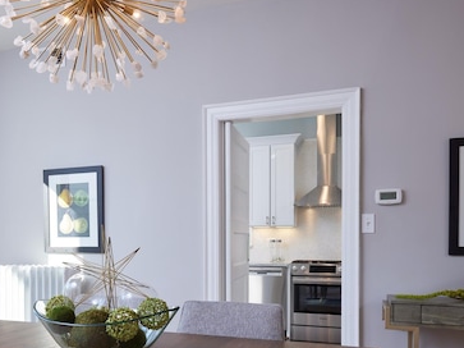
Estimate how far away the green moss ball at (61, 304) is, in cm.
144.5
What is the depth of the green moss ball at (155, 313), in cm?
138.9
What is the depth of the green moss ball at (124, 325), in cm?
133.7
